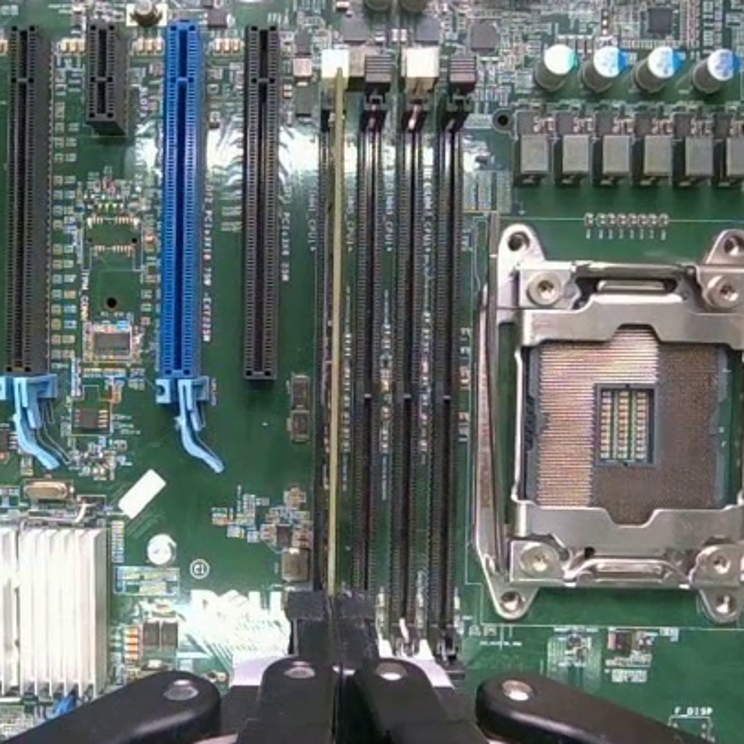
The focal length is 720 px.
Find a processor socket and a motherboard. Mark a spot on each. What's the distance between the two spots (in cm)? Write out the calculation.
Processor socket: at (631, 431), depth ≈ 18.7 cm
Motherboard: at (338, 262), depth ≈ 17.9 cm
Offset across the image ≈ 8.8 cm
Depth offset = 18.7 - 17.9 = 0.8 cm
Distance = √(offset across the image² + depth offset²) = √(8.8² + 0.8²) = 8.8 cm
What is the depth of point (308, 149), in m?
0.19
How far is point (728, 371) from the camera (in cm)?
18.6
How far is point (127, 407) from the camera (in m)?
0.19
